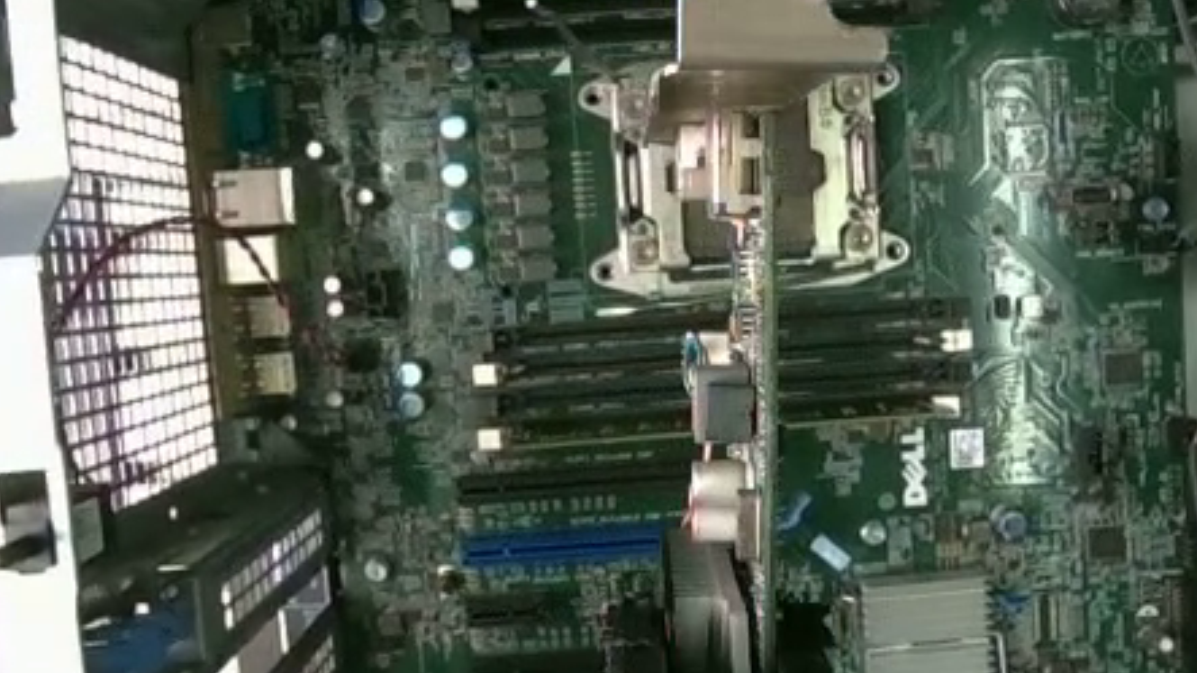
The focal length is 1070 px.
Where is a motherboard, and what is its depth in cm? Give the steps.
Pixel: (506, 279)
Edge pixels: (234, 344), (1179, 304)
Span in pixels = √((1179 - 234)² + (344 - 304)²) = 946 px
Physical span ≈ 30.4 cm
Distance from the camera = focal length × physical span / span in pixels = 1070 × 30.4 / 946 = 34.4 cm
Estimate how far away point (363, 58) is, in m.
0.338
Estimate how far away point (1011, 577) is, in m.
0.355
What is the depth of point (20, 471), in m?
0.198
